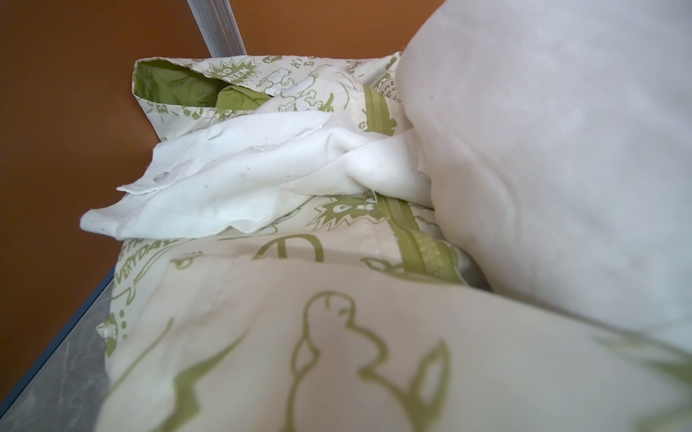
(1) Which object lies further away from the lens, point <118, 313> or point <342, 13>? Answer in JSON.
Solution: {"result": "point <342, 13>"}
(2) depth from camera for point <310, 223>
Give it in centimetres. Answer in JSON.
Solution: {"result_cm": 12.1}
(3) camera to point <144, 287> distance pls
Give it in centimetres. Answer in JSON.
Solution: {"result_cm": 12.2}
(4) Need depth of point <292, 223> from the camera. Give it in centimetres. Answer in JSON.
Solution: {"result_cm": 12.7}
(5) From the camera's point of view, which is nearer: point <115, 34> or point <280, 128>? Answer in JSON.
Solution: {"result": "point <280, 128>"}
